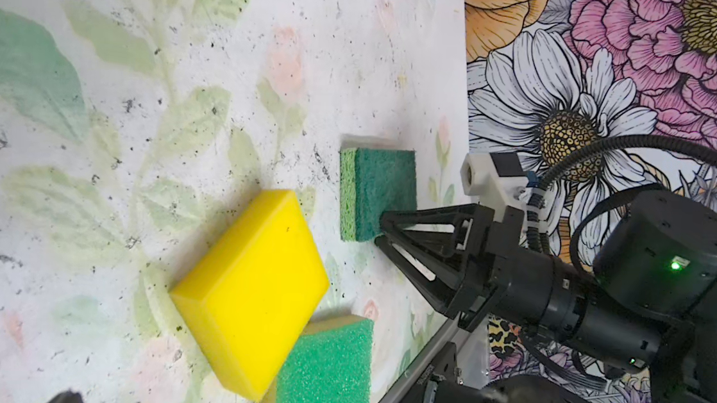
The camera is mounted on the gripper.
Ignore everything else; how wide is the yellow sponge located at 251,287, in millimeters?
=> About 86 millimeters.
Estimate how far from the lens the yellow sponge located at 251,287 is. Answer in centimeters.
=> About 22.1 centimeters from the camera.
